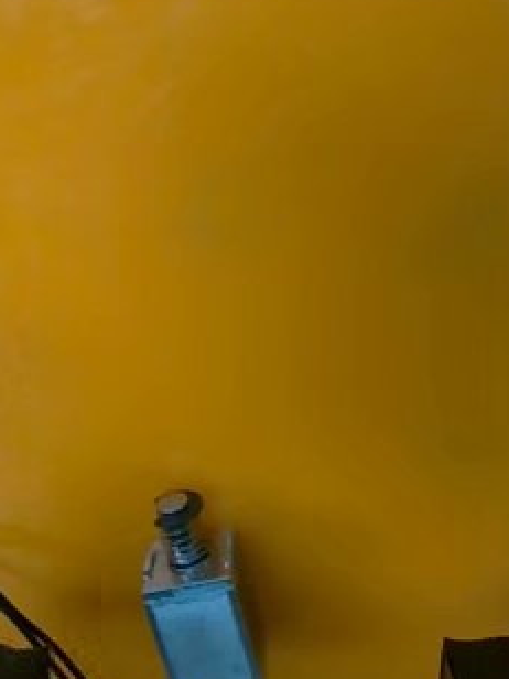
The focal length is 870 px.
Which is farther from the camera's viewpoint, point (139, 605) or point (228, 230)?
point (139, 605)

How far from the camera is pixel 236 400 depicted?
104mm

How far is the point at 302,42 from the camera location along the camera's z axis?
8.7 centimetres

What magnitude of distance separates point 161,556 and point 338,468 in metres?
0.024

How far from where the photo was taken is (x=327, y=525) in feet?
0.365

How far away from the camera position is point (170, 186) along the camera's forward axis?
9.3 cm

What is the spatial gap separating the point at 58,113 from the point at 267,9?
0.024 metres

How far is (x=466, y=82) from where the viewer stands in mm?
89

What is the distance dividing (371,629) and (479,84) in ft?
0.236

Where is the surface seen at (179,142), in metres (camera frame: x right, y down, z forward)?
(-0.008, -0.021, 0.091)

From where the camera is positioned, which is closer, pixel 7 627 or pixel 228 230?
pixel 228 230

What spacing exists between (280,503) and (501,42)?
0.060 metres

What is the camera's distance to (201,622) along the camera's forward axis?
0.106 metres

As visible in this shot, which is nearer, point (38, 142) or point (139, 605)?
point (38, 142)

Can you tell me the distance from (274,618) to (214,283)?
0.048m

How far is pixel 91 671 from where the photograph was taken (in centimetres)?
12.1

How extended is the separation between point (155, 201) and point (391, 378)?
3.4 centimetres

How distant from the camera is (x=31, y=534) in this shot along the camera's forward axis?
0.364 ft

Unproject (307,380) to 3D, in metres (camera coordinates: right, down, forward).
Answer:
(0.006, 0.005, 0.103)

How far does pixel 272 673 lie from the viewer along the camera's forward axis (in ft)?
0.398

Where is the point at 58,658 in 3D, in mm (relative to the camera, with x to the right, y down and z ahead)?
(-26, 42, 120)
